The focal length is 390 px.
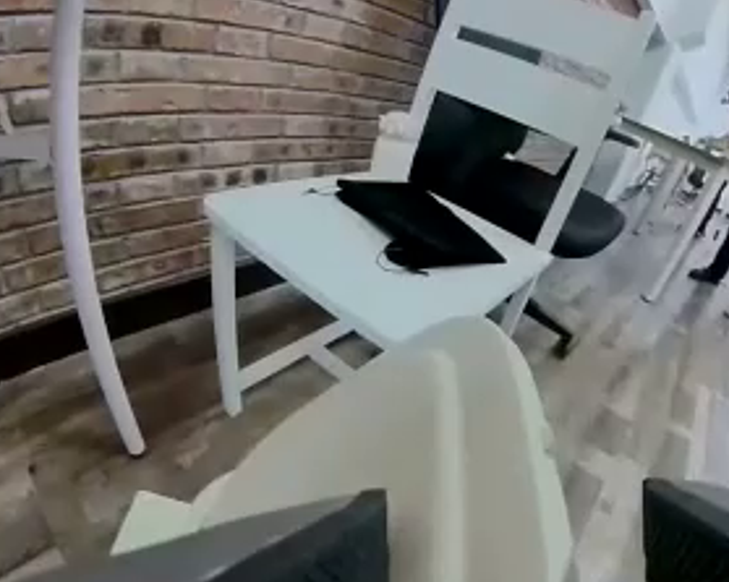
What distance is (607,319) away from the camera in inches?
49.55

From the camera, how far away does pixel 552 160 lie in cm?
194.4

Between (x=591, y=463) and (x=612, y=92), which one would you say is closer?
(x=612, y=92)

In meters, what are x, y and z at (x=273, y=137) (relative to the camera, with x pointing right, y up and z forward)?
(-0.217, 0.340, 0.895)

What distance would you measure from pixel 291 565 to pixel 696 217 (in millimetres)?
1776

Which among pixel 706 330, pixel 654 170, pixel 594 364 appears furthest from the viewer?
pixel 654 170

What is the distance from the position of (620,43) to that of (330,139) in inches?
28.41

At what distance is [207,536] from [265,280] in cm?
102.0

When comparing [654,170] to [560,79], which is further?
[654,170]

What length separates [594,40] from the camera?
45.9cm

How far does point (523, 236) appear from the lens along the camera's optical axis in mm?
690

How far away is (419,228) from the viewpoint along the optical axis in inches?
20.23

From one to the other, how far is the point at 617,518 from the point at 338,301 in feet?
2.343

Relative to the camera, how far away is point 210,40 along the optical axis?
689 mm

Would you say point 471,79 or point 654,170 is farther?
point 654,170

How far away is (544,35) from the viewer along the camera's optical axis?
1.671 feet

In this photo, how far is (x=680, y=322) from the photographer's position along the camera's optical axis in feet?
4.400

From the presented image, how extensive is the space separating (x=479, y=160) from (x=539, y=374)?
1.936ft

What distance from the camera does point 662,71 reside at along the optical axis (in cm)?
190.7

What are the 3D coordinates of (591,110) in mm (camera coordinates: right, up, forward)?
(325, 282, 491)

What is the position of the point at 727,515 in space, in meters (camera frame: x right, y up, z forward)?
(0.078, -0.055, 0.057)

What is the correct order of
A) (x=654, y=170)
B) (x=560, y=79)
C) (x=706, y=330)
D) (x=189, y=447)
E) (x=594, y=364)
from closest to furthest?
1. (x=560, y=79)
2. (x=189, y=447)
3. (x=594, y=364)
4. (x=706, y=330)
5. (x=654, y=170)

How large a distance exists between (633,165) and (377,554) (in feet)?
11.851
